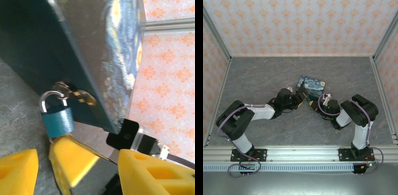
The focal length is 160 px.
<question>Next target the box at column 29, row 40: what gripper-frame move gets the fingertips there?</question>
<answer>Left 2.7cm, up 6.2cm, forward 2.4cm</answer>
